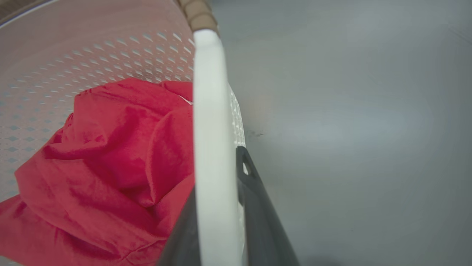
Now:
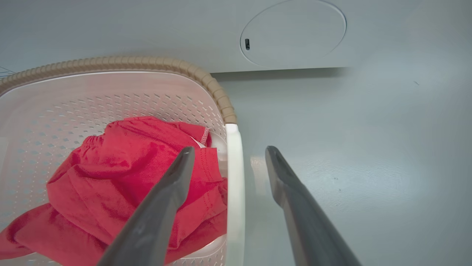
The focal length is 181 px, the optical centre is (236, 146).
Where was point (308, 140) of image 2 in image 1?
[319, 87]
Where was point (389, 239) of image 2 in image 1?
[433, 206]
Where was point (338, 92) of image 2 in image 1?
[358, 15]
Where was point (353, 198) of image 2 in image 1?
[383, 157]
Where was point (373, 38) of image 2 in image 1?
out of view
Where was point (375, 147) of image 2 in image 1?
[413, 86]
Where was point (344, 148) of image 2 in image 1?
[369, 91]
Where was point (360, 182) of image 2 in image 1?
[393, 135]
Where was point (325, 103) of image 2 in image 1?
[340, 33]
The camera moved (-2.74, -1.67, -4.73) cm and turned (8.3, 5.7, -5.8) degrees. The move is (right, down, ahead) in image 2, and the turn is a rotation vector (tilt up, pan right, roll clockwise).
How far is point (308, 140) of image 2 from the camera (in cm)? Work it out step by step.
Same point in image 1: (319, 87)
Lens distortion: small
With the camera's turn undone = (319, 87) rotated by (-8.3, -5.7, 5.8) degrees = (300, 124)
Disparity in y = 124 - 140 = -16 px
Pixels from centre = 124 - 146 = -22 px
Depth = (focal length * move down - pixels from centre * move ahead) / disparity = (181 * (-1.67) - (-22) * (-4.73)) / (-16) = (-302.27 - 104.06) / (-16) = -406.33 / (-16) = 25.4 cm
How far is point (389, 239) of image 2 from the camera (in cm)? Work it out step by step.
Same point in image 1: (433, 206)
Lens distortion: too large to triangulate
Estimated depth: about 21.0 cm
